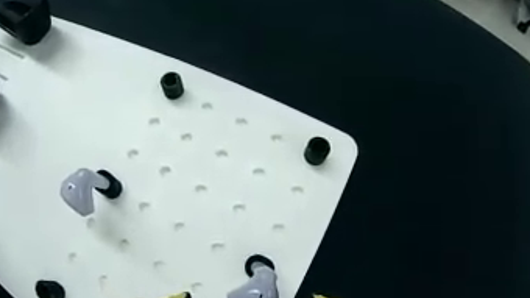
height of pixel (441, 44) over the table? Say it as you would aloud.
zero inches
